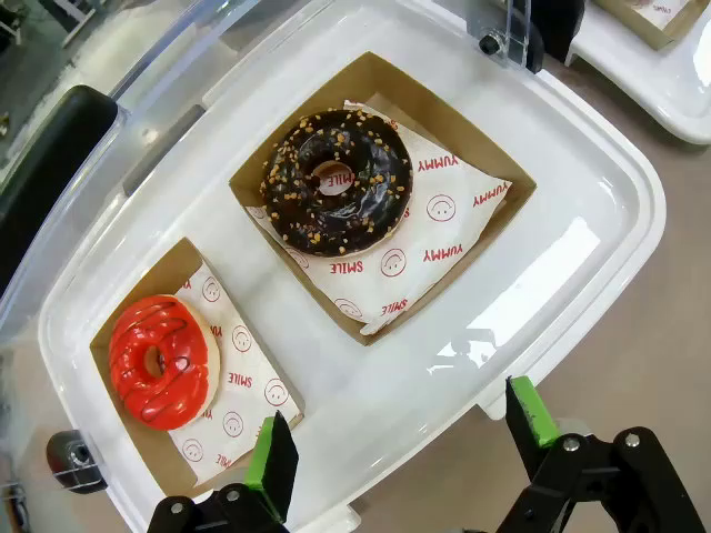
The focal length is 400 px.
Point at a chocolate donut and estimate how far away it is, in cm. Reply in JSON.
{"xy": [322, 224], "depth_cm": 22.0}
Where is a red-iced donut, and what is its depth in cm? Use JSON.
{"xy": [167, 402], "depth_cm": 21.5}
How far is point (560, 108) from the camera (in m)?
0.22
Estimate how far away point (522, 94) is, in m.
0.23
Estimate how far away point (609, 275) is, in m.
0.20
